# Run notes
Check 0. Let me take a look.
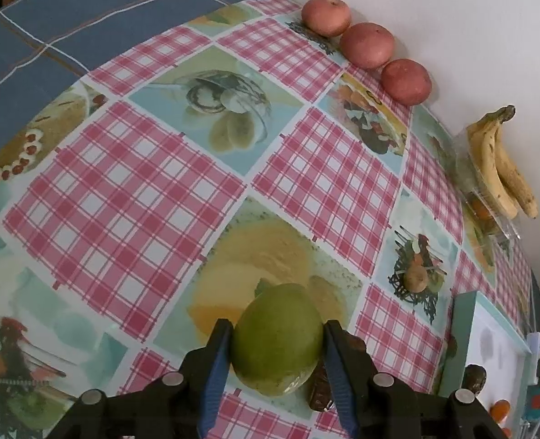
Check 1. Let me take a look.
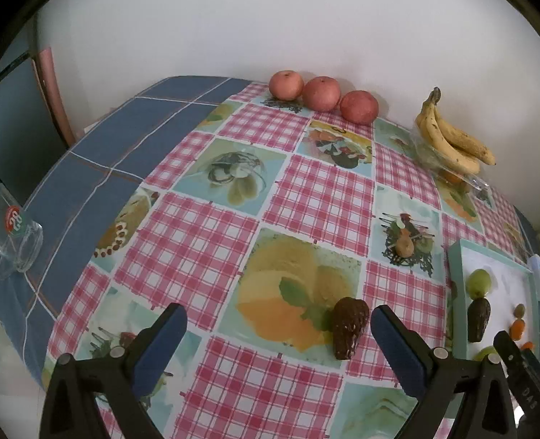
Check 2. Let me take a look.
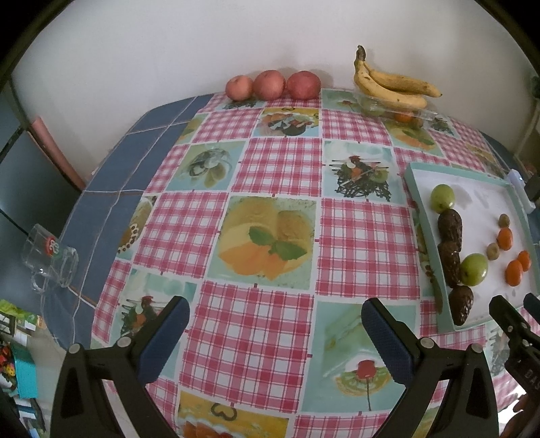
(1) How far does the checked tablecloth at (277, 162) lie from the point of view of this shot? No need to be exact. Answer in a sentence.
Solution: Seen from the camera, the checked tablecloth at (277, 162) lies at a depth of 30 centimetres.
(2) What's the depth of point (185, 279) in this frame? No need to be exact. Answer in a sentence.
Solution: From where the picture was taken, point (185, 279) is about 23 centimetres away.
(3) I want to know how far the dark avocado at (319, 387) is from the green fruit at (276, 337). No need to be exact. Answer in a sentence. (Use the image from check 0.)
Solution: In the real scene, the dark avocado at (319, 387) and the green fruit at (276, 337) are separated by 8 centimetres, point to point.
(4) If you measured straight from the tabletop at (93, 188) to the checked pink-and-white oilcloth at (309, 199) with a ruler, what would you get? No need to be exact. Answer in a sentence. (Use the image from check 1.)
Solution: A string stretched from the tabletop at (93, 188) to the checked pink-and-white oilcloth at (309, 199) would measure 31 centimetres.
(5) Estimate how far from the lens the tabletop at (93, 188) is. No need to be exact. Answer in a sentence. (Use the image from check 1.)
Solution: The tabletop at (93, 188) appears at a camera distance of 25 centimetres.
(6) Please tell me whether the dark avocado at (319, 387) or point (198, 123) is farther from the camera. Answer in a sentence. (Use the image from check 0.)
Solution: From the camera's viewpoint, the farther of the dark avocado at (319, 387) and point (198, 123) is point (198, 123).
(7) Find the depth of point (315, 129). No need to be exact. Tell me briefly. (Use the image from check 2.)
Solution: Point (315, 129) lies at roughly 33 centimetres from the camera.
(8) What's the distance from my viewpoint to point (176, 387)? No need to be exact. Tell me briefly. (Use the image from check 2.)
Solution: The depth of point (176, 387) is 16 centimetres.
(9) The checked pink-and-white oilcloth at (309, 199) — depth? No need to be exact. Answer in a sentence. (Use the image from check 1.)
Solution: The depth of the checked pink-and-white oilcloth at (309, 199) is 26 centimetres.
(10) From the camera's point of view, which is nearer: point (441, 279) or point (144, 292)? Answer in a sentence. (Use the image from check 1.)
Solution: Of point (144, 292) and point (441, 279), the one nearer the lens is point (144, 292).
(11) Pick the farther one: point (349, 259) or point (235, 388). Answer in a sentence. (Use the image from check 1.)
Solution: Of the pair point (349, 259) and point (235, 388), the one farther out is point (349, 259).
